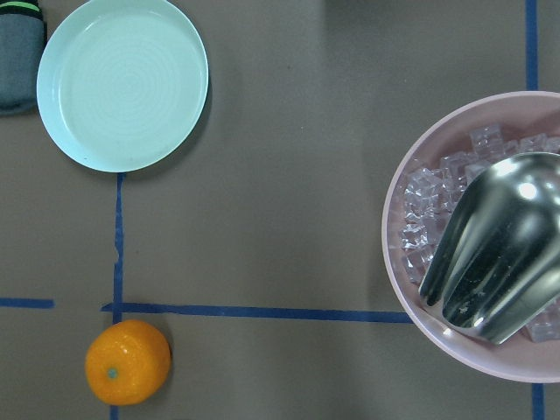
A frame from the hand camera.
Where along the depth axis is the pink bowl at (397, 255), counting from the camera, in centimetres?
32.9
Give the pixel coordinates of a metal scoop.
(494, 255)
